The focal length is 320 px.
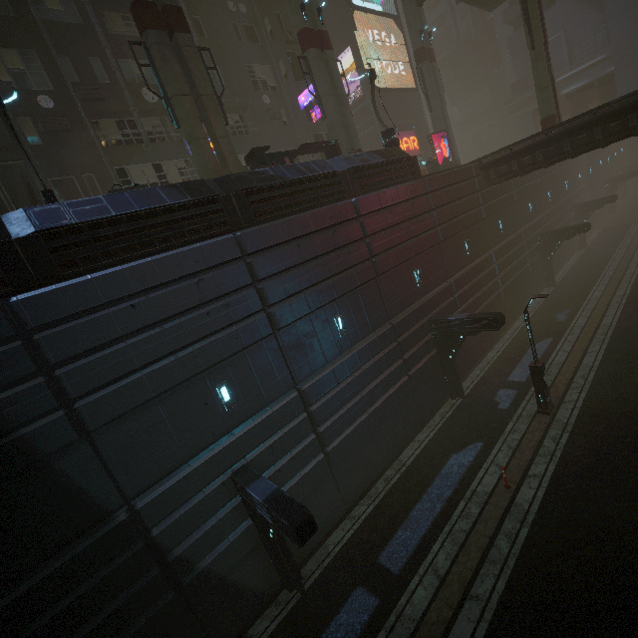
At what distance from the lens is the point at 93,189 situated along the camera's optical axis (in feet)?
57.8

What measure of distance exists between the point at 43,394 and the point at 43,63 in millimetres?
19039

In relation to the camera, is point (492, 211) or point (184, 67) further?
point (492, 211)

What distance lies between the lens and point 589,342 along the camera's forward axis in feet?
60.9

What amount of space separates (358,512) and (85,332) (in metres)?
11.8

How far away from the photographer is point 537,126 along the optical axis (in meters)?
39.8

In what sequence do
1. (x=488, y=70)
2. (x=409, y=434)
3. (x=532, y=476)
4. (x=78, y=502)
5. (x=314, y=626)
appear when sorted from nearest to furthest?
(x=78, y=502)
(x=314, y=626)
(x=532, y=476)
(x=409, y=434)
(x=488, y=70)

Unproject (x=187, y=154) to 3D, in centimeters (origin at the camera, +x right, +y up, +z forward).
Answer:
(-851, 1072, 2072)

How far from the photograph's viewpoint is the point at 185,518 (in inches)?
364

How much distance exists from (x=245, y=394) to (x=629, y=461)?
13548mm

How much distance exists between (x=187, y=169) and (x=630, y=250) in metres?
38.8

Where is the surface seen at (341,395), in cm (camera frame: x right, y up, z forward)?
(92, -313, 1311)

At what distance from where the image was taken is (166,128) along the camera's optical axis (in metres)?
20.0

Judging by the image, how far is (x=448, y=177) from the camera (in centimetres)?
1897

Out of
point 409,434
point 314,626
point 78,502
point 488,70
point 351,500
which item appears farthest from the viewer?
point 488,70

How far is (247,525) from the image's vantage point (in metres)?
10.4

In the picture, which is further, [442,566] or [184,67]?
[184,67]

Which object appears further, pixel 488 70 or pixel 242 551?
pixel 488 70

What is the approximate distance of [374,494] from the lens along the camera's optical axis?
1366cm

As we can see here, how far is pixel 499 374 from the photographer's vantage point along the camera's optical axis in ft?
61.3

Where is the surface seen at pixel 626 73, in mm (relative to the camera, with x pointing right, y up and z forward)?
(30112, 24060, 31234)

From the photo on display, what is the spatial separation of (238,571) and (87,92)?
23.7 m

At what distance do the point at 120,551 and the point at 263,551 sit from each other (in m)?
4.64
